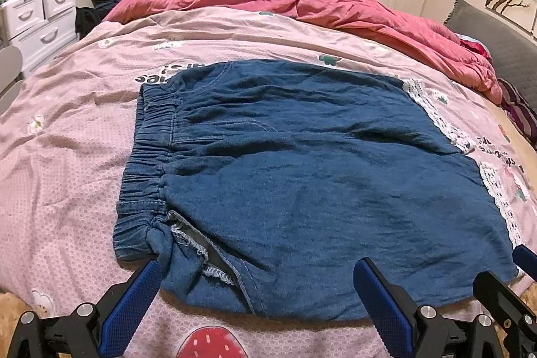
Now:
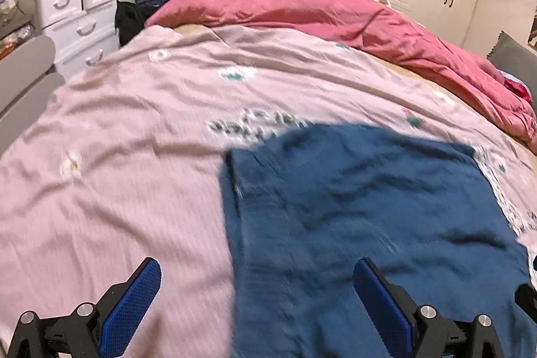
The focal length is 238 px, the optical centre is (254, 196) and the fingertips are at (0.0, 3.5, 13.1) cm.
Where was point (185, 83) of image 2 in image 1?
[122, 56]
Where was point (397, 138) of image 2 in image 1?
[299, 67]
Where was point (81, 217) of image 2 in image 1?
[39, 147]
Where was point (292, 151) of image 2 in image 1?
[193, 82]
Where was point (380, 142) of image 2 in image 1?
[280, 70]
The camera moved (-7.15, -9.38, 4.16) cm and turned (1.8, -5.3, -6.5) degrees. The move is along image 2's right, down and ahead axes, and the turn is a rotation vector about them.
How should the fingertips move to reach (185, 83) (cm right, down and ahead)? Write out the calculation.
In image 1: (122, 56)
Lens distortion: too large to triangulate
Estimated depth ≈ 28.6 cm
Right of the camera ≈ -9.4 cm
Down from the camera ≈ -15.3 cm
From the fingertips = (right, down, depth) − fingertips = (-9.4, -15.3, 28.6) − (0.0, 3.5, 13.1) = (-9.4, -18.8, 15.5) cm
If I closed now, would that point be between the fingertips? no
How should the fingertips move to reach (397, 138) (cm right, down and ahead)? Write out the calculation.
In image 1: (299, 67)
Lens distortion: too large to triangulate
Estimated depth ≈ 25.9 cm
Right of the camera ≈ 18.2 cm
Down from the camera ≈ -7.4 cm
From the fingertips = (right, down, depth) − fingertips = (18.2, -7.4, 25.9) − (0.0, 3.5, 13.1) = (18.2, -10.9, 12.8) cm
If I closed now, would that point be between the fingertips? no
